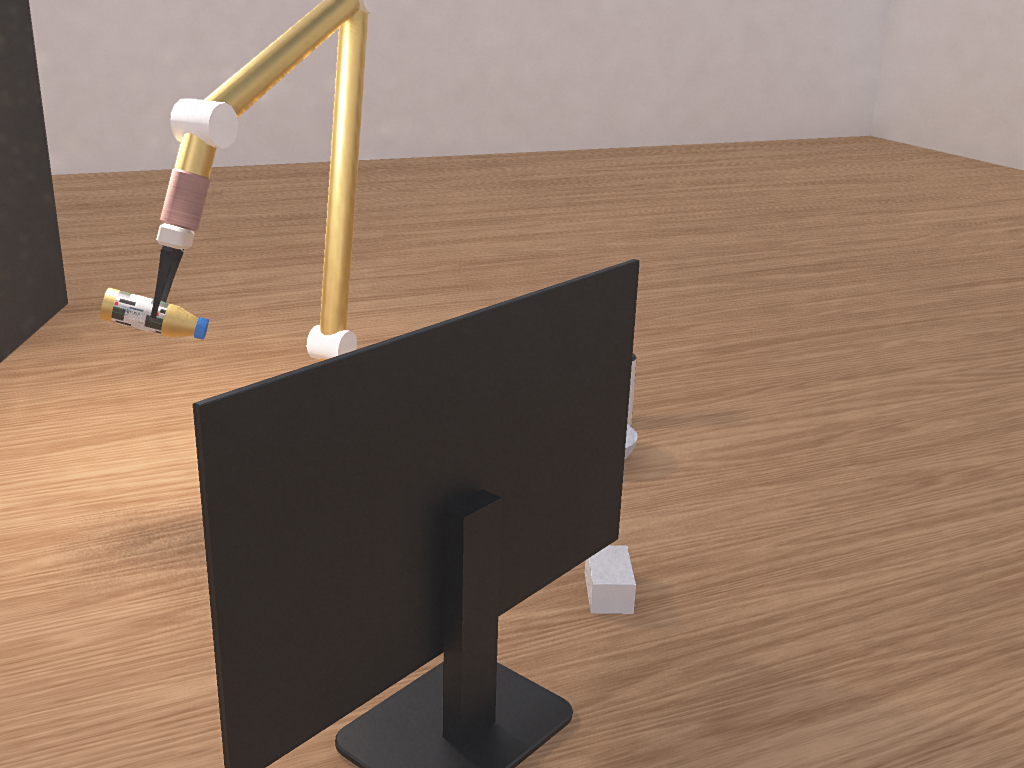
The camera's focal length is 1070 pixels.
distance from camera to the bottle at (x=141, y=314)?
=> ~1.47 m.
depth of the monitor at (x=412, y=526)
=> ~0.99 m.
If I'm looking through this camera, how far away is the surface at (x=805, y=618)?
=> ~1.36 m.
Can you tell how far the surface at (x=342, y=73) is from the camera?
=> ~1.79 m.
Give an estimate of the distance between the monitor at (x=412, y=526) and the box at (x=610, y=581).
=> ~0.43 m.
